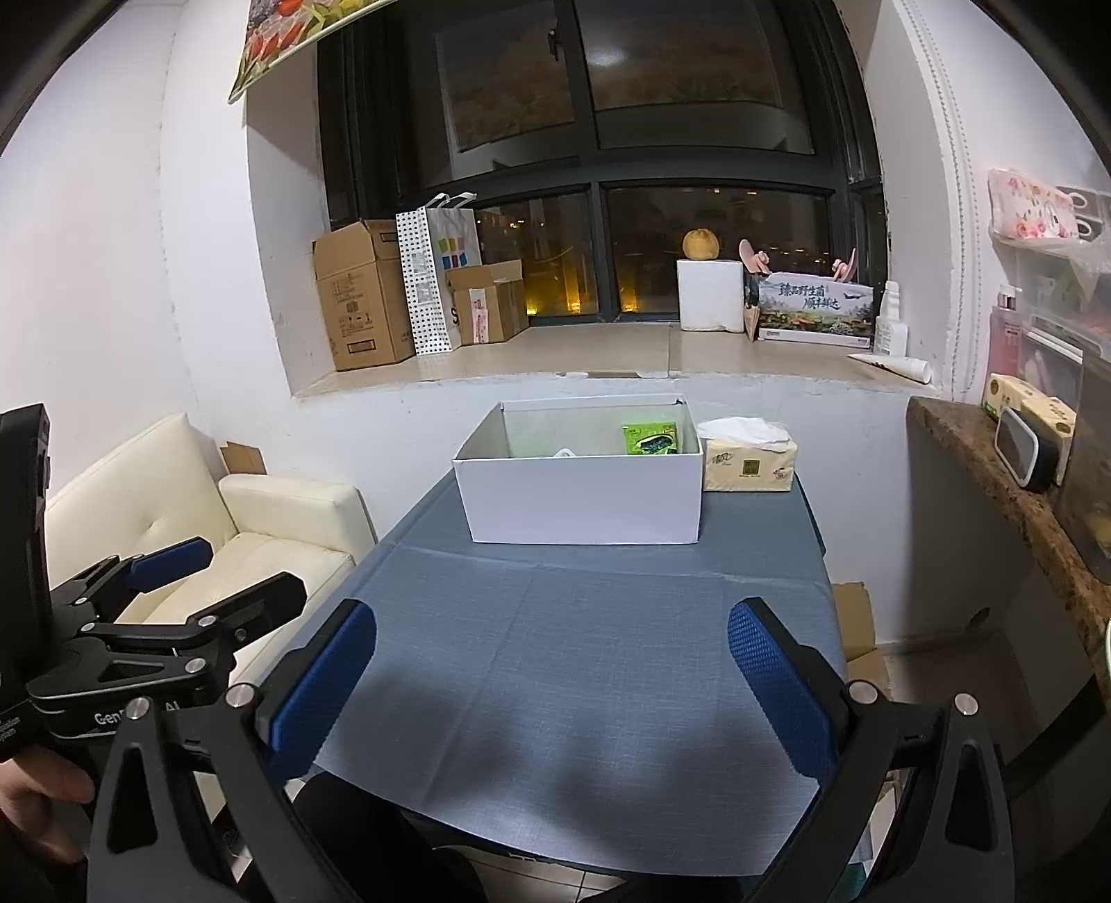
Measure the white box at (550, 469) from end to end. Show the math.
Real size ≈ 28.0 cm
Edge pixels: (455, 469), (702, 469)
Apparent size = 702 - 455 = 247 px
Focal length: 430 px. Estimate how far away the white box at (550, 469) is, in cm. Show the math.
Distance = focal length × real size / apparent size = 430 × 28.0 / 247 = 48.7 cm
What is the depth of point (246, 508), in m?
1.11
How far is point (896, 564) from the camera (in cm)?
70.9
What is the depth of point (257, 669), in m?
0.69
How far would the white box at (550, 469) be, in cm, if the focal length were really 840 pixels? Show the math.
Distance = focal length × real size / apparent size = 840 × 28.0 / 247 = 95.2 cm
